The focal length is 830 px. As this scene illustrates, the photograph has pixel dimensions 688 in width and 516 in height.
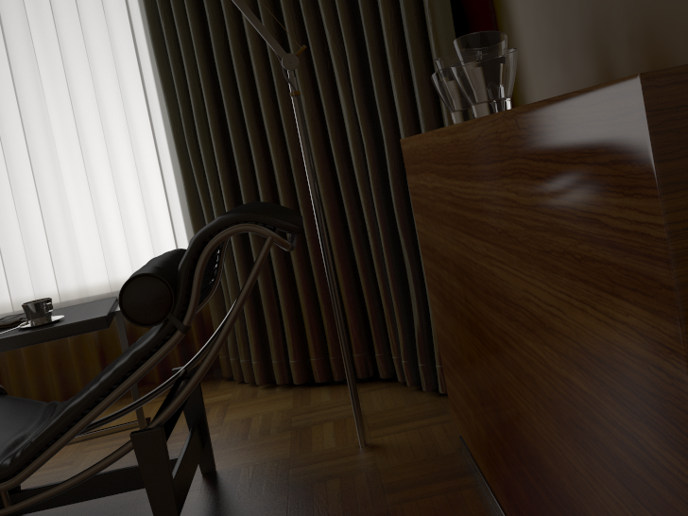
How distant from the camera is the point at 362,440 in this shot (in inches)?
102

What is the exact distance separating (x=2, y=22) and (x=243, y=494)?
2406 millimetres

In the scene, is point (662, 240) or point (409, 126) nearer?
point (662, 240)

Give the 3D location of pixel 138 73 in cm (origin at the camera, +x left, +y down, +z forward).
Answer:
(91, -82, 372)

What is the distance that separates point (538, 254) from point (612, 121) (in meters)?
0.37

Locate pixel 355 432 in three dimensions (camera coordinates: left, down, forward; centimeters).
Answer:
(-4, 56, 274)

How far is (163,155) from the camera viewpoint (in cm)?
373

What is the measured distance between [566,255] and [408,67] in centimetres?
194

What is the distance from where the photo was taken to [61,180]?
372 centimetres

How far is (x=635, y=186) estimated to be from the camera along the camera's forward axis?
0.70m

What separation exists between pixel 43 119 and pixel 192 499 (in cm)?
200

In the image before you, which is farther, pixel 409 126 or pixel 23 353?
pixel 23 353

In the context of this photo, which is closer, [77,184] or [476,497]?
[476,497]

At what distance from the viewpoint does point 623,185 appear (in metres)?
0.72

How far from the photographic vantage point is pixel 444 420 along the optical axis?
2674mm

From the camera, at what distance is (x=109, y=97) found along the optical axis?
372 centimetres

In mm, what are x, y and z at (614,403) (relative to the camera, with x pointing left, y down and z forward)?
(-286, 153, 878)

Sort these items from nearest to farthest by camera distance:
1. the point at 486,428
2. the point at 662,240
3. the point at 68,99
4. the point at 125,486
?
the point at 662,240 → the point at 486,428 → the point at 125,486 → the point at 68,99

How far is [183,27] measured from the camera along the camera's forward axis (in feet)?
11.2

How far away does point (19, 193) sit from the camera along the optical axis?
3.72m

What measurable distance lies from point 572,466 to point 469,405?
88 centimetres

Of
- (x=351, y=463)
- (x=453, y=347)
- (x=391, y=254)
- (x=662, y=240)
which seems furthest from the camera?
(x=391, y=254)

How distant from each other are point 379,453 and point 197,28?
1.87 metres
